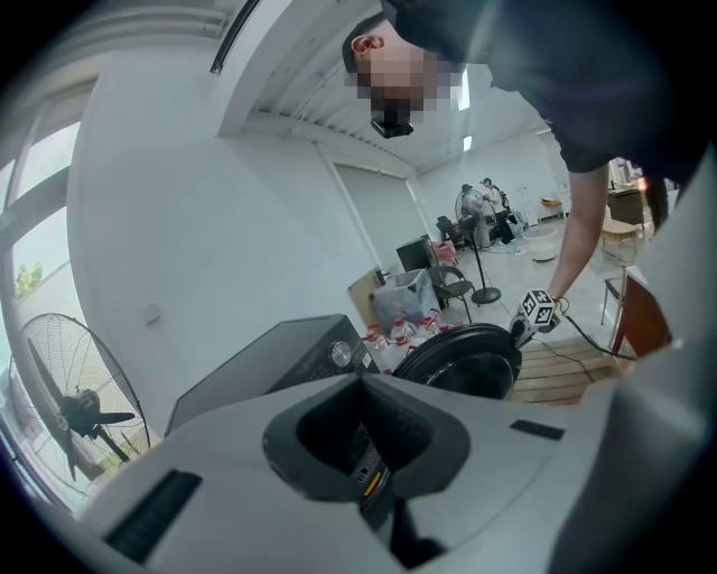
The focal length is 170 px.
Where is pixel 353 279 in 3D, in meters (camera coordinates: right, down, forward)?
(-0.050, -0.084, 1.805)

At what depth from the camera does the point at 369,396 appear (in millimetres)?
90

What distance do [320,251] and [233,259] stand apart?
0.768 metres

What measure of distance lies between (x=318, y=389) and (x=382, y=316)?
186.5 cm

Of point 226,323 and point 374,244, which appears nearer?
point 226,323

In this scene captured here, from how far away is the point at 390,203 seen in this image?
112.13 inches

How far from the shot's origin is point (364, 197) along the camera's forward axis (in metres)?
2.288

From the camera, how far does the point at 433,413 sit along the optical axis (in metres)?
0.057

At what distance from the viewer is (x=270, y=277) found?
1.184 meters

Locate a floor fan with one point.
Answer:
(80,404)

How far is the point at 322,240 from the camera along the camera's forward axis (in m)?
1.598

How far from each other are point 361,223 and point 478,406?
2148mm

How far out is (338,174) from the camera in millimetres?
1934

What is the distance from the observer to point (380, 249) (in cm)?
230.2

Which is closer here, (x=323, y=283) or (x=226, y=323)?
(x=226, y=323)

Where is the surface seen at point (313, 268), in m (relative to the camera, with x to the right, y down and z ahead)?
(-0.401, -0.170, 1.469)

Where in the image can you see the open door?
(466,366)

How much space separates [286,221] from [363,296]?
1.084m

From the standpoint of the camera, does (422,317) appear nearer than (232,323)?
No

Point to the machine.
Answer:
(280, 359)
